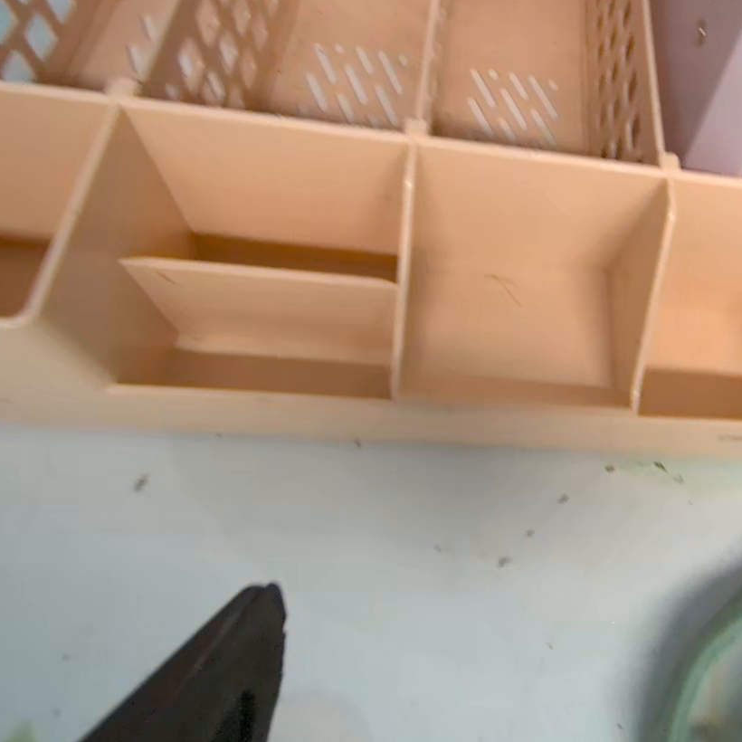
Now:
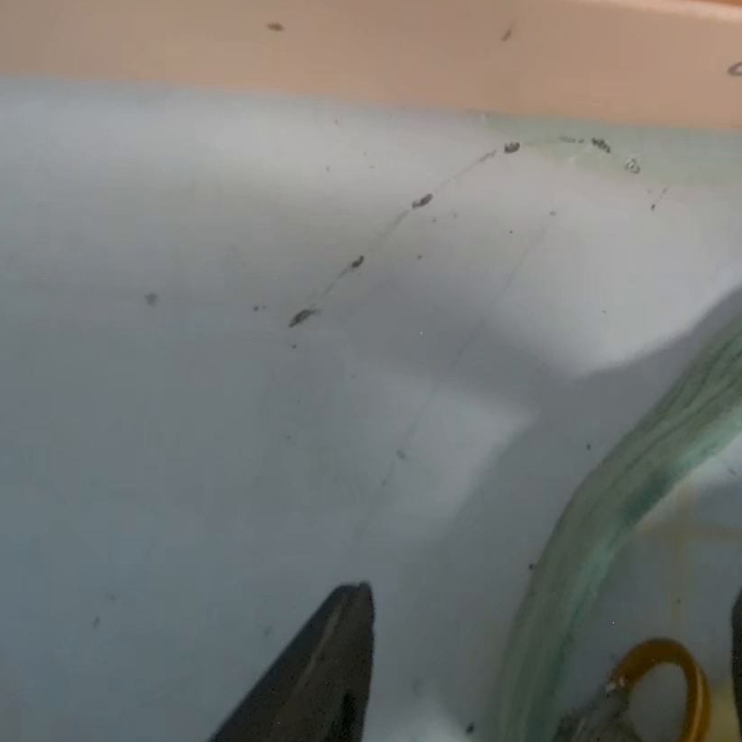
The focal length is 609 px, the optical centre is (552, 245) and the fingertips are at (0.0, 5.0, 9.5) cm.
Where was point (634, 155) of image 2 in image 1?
[680, 471]
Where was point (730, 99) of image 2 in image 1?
[725, 448]
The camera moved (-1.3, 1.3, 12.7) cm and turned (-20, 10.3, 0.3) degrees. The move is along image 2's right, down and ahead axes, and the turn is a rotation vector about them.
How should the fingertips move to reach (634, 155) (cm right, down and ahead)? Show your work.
Same point in image 1: (680, 471)
Lens distortion: small, but non-square pixels can throw off triangulation
Depth ≈ 13.6 cm
Right of the camera = (x − centre x) × depth / focal length = (634 − 552) × 13.6 / 609 = 1.8 cm
Down from the camera = (y − centre y) × depth / focal length = (155 − 245) × 13.6 / 609 = -2.0 cm
From the fingertips = (right, down, depth) − fingertips = (1.8, -2.0, 13.6) − (0.0, 5.0, 9.5) = (1.8, -7.0, 4.1) cm
Is that point where the fingertips would close? no
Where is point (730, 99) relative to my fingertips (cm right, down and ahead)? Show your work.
Same point in image 1: (725, 448)
Lens distortion: small
With the camera's turn undone = (725, 448) rotated by (20, -10.3, -0.3) degrees = (605, 224)
Shift in x = 605 − 730 = -125 px
Pixels from centre = 605 − 552 = 53 px
Depth = (focal length × move right − pixels from centre × move ahead) / shift = (609 × (-1.3) − 53 × 12.7) / (-125) = (-791.7 − 673.1) / (-125) = -1464.8 / (-125) = 11.7 cm
Right of the camera ≈ 3.4 cm
Down from the camera ≈ -2.6 cm
From the fingertips = (right, down, depth) − fingertips = (3.4, -2.6, 11.7) − (0.0, 5.0, 9.5) = (3.4, -7.6, 2.2) cm
Is that point where the fingertips would close? no
